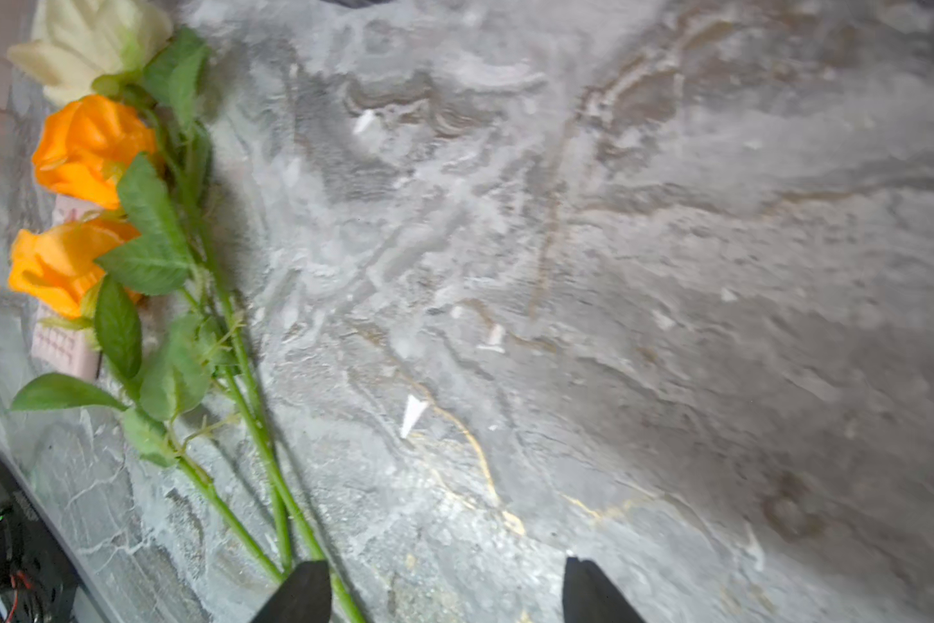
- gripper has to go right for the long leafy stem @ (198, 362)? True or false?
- False.
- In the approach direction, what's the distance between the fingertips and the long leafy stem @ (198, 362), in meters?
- Approx. 0.15 m.
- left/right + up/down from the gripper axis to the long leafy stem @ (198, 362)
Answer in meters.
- It's 0.14 m to the left and 0.03 m down.
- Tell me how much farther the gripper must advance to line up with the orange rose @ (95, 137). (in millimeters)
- Something like 209 mm.
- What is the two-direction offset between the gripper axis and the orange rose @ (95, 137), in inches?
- The alignment correction needed for the orange rose @ (95, 137) in the gripper frame is 8 in to the left and 3 in up.
